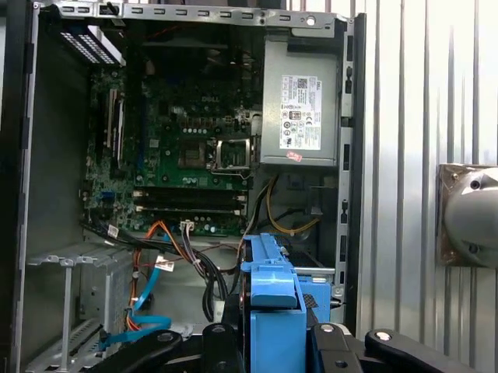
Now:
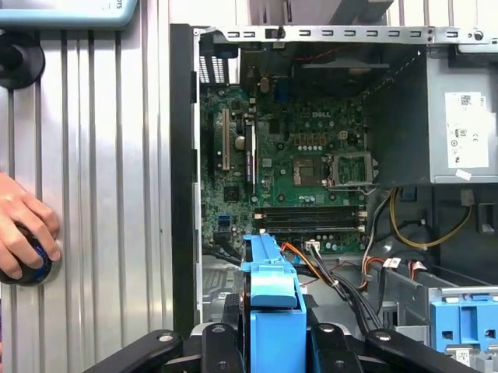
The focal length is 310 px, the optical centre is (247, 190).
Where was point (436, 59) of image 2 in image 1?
[275, 42]
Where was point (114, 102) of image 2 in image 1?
hidden
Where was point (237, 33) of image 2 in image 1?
[72, 8]
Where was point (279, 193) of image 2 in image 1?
[164, 173]
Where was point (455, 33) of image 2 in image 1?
[288, 17]
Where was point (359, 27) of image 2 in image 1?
[192, 7]
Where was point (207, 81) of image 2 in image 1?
[96, 61]
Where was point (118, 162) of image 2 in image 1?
hidden
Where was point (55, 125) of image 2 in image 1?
out of view
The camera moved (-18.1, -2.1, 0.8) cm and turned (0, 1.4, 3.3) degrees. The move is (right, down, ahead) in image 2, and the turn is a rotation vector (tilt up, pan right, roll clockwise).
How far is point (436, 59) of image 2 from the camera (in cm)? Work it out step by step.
Match in image 1: (275, 42)
Lens distortion: small
Corrected for the turn = (275, 42) rotated by (0, -1.4, -3.3) degrees = (259, 41)
Disparity in x = 259 - 436 = -177 px
Pixels from centre = 259 - 247 = 12 px
Depth = (focal length * move right - pixels from centre * move ahead) / disparity = (310 * (-18.1) - 12 * 0.8) / (-177) = (-5611 - 9.6) / (-177) = -5620.6 / (-177) = 31.8 cm
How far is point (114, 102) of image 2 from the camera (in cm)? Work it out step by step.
Match in image 1: hidden, so can't triangulate
Depth by eye ~ 45.9 cm
